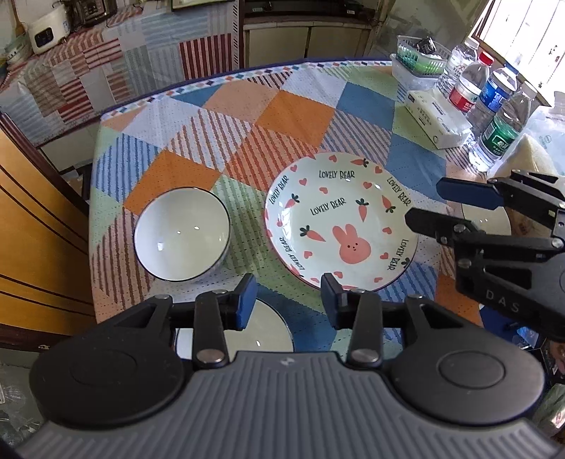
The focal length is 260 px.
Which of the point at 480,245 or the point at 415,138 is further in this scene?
the point at 415,138

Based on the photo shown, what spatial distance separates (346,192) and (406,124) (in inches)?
10.46

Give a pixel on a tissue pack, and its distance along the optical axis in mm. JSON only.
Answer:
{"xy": [436, 120], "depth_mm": 434}

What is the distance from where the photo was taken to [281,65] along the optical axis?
21.97 inches

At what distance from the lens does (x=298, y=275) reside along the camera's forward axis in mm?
277

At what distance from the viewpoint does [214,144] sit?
423 mm

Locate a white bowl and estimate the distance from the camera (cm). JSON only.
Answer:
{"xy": [182, 233], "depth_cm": 31.7}

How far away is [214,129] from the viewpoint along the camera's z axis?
441mm

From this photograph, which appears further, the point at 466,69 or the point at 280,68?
the point at 280,68

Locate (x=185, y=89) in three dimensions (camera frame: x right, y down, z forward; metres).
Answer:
(-0.218, -0.280, 0.496)

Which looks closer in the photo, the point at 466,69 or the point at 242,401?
the point at 242,401

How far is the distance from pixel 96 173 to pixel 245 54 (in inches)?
41.92

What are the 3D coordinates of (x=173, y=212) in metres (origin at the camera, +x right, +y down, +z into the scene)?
(-0.140, -0.007, 0.311)

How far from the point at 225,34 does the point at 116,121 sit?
33.59 inches

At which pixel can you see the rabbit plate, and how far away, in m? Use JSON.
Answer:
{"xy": [341, 222], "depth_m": 0.340}

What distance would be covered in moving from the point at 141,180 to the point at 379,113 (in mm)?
471

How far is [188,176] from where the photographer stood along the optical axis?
15.36 inches

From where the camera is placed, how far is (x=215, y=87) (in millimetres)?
501

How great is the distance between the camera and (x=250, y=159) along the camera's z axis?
0.41 meters

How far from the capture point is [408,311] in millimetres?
81

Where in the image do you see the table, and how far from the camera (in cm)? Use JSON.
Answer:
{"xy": [297, 117], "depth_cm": 46.8}
